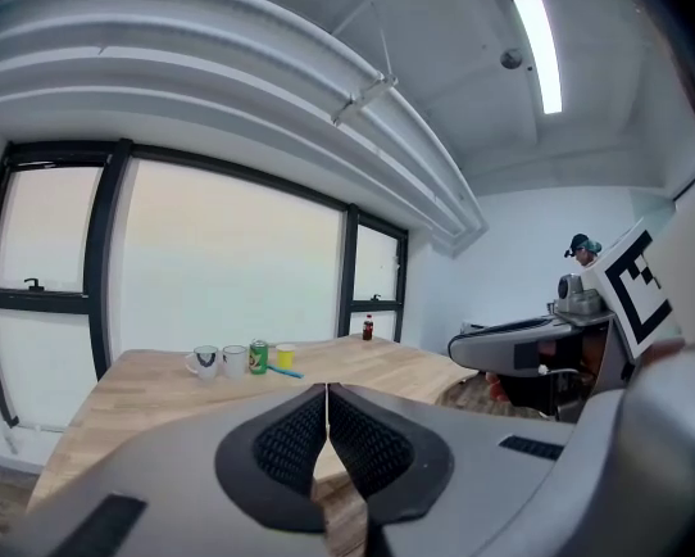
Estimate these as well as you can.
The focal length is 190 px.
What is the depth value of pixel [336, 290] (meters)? Maybe 1.662 meters.
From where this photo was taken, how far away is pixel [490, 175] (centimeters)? Around 254.0 centimeters.
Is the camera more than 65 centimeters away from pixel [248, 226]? Yes
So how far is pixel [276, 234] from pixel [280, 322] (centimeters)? 62.9 centimeters or so.
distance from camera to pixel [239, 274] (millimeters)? I'd say 1095 millimeters.
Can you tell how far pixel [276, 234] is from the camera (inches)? Maybe 50.3 inches.
